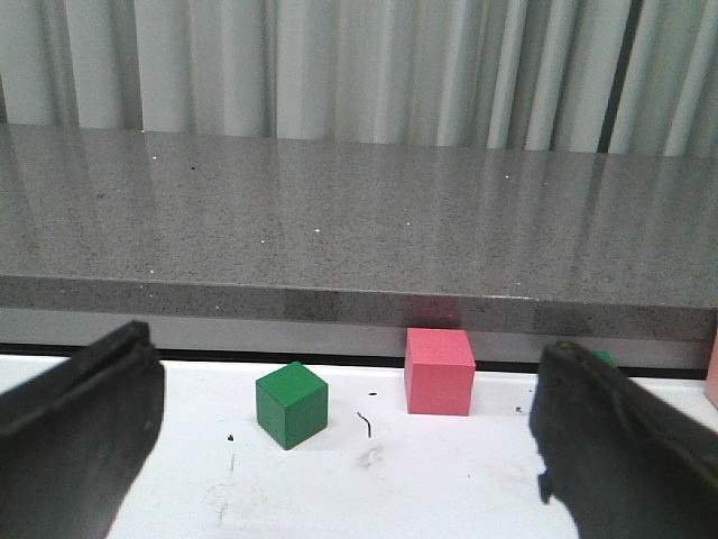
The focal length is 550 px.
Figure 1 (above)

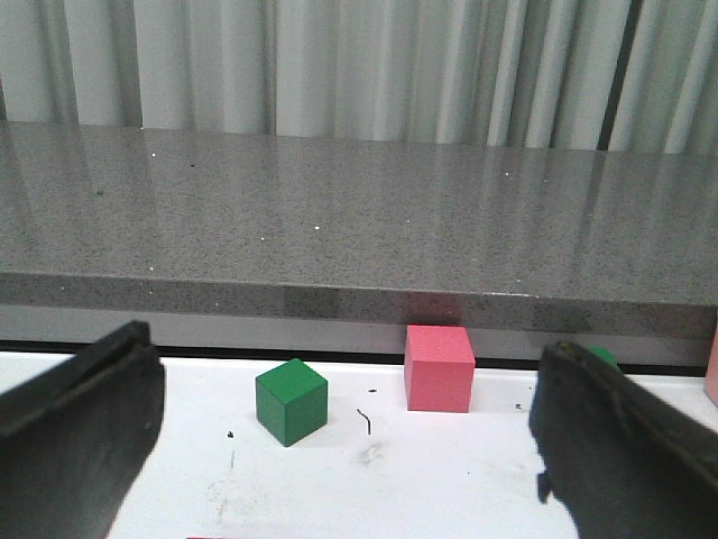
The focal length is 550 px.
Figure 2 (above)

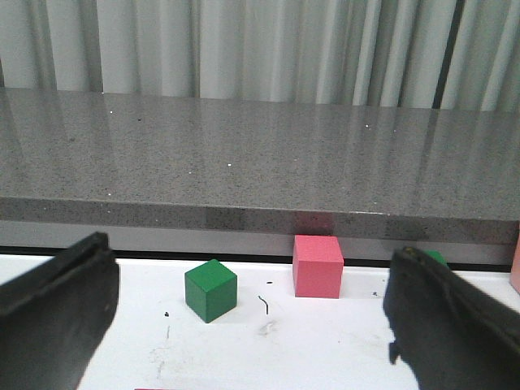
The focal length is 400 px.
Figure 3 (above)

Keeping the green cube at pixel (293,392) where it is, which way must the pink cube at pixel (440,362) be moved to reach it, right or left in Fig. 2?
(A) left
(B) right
A
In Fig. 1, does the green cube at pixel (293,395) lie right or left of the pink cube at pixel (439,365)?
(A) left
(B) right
A
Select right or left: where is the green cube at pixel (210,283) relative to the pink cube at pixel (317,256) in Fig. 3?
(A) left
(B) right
A
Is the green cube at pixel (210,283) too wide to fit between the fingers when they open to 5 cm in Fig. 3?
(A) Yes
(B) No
A
